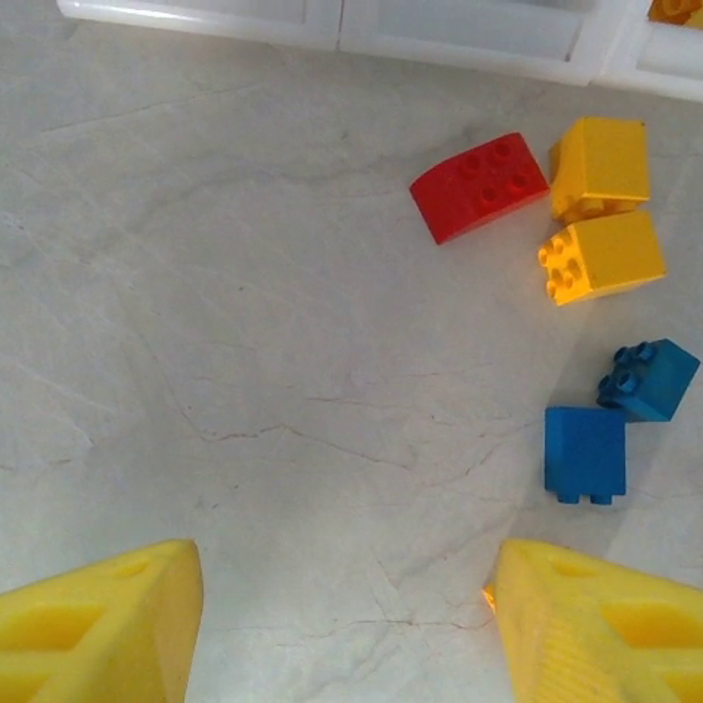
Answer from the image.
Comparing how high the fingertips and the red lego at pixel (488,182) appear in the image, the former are lower.
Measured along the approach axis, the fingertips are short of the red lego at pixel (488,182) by 8.0 inches.
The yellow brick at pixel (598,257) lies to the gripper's right.
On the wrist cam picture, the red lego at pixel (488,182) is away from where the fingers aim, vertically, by 1.1 inches up.
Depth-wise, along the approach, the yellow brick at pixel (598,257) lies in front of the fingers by 7.0 inches.
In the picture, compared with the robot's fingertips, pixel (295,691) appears lower.
